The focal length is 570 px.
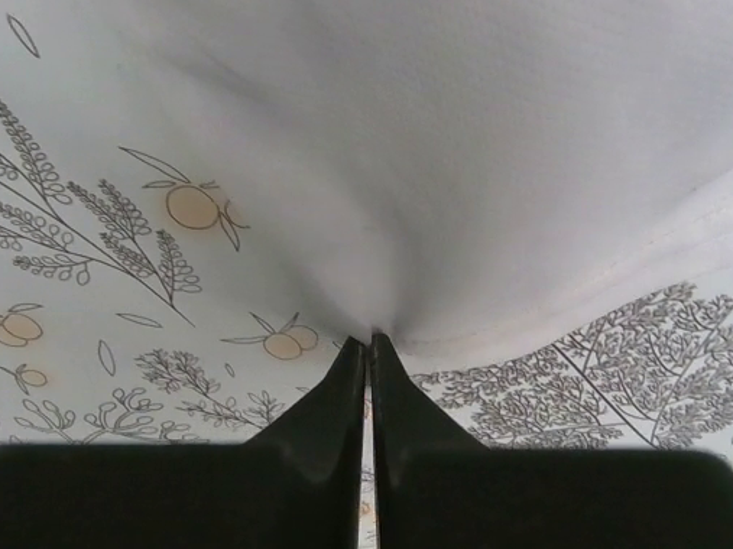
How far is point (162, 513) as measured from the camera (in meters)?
0.03

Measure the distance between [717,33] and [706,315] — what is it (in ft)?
0.27

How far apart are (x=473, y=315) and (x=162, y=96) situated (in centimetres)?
9.0

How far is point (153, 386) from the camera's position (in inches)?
6.34

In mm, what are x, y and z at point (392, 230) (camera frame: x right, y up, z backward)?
(6, 10, -130)

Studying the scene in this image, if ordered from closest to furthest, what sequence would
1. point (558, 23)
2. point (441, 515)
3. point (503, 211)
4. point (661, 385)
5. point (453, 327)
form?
point (441, 515), point (558, 23), point (503, 211), point (453, 327), point (661, 385)

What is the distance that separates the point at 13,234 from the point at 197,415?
0.07m

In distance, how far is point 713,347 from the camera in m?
0.16

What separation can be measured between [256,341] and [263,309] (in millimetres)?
12

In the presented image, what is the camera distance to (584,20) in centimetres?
10.0

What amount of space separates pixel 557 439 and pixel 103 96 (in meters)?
0.17

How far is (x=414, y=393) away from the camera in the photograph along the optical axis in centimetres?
10.1

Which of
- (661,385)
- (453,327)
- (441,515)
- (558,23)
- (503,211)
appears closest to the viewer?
(441,515)

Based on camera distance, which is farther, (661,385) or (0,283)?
(661,385)

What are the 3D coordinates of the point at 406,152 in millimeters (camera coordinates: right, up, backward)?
(8, 25, -116)

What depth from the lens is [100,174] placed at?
0.382 feet

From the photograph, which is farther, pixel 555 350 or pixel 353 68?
pixel 555 350

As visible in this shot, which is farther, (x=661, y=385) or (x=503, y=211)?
(x=661, y=385)

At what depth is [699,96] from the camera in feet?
0.36

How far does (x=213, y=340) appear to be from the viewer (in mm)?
150

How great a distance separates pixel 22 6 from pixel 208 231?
53mm

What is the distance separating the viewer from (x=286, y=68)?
10.4 centimetres

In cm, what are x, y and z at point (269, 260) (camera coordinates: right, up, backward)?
(-2.3, 0.3, -13.4)
